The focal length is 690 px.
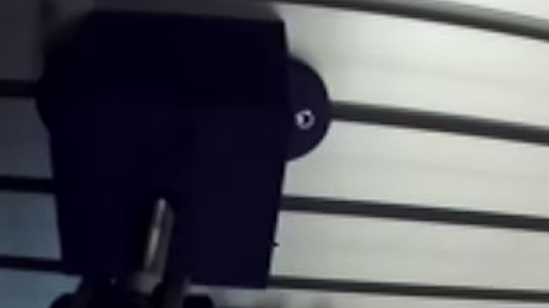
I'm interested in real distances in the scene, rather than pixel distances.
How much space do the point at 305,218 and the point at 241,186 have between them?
0.103m

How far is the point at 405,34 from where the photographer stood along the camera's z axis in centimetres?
26.5

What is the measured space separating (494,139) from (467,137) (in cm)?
1.3

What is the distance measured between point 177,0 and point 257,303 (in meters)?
0.166

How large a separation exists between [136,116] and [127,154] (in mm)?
14

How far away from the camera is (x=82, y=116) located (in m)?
0.202

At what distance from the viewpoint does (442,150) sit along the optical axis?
296mm

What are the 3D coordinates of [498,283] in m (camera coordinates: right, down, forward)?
(0.118, 0.067, 0.342)

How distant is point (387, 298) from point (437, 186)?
0.243 feet

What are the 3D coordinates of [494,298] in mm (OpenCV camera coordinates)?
(120, 76, 352)

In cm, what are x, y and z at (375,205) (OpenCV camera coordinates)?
(4.7, 2.4, 31.8)

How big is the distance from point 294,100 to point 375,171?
0.186ft

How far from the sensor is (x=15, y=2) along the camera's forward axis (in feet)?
0.818

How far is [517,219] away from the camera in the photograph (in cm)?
32.3

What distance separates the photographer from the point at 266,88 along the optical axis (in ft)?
0.701

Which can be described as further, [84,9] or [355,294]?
[355,294]

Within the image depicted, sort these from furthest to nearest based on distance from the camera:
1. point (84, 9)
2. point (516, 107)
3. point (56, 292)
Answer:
point (56, 292) → point (516, 107) → point (84, 9)

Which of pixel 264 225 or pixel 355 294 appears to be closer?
pixel 264 225

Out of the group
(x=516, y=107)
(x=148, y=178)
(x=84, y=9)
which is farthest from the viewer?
(x=516, y=107)

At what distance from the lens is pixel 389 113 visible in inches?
11.44

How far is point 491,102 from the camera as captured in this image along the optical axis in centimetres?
28.2

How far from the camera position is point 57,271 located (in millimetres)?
331

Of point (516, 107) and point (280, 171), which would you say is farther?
point (516, 107)
